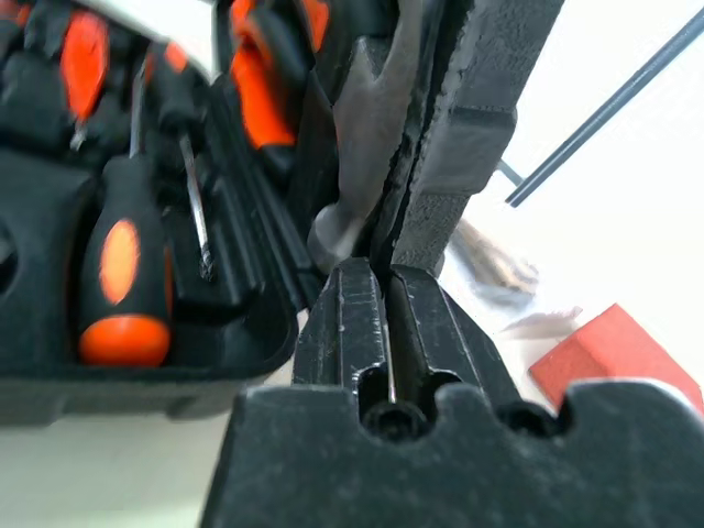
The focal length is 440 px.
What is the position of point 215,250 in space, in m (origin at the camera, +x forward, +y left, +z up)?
(0.167, 0.051, 0.003)

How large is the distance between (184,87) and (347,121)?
0.459 ft

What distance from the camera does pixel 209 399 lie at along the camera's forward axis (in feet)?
0.390

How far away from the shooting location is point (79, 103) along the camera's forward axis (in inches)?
7.16

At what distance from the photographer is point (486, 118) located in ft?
0.252

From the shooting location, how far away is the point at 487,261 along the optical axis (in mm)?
372

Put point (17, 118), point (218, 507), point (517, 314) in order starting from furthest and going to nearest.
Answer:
point (517, 314) → point (17, 118) → point (218, 507)

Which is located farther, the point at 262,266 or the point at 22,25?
the point at 22,25

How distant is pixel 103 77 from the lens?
19.9 centimetres

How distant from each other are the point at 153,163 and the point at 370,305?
138 millimetres

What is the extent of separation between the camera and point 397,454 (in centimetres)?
4.3

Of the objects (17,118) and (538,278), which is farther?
(538,278)

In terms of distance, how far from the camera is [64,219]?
136mm

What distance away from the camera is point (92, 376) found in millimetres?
95

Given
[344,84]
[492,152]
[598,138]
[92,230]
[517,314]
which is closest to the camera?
[492,152]

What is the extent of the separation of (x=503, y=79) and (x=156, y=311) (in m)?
0.103

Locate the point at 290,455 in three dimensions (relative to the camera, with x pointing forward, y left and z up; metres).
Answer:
(0.043, 0.006, -0.020)

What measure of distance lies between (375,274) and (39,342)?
88 millimetres

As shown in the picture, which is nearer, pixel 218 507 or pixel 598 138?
pixel 218 507

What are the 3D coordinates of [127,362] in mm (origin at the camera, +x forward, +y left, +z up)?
(113, 58, -27)

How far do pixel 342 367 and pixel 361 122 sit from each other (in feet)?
0.195

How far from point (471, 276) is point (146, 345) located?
0.301m

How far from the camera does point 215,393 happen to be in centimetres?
11.2
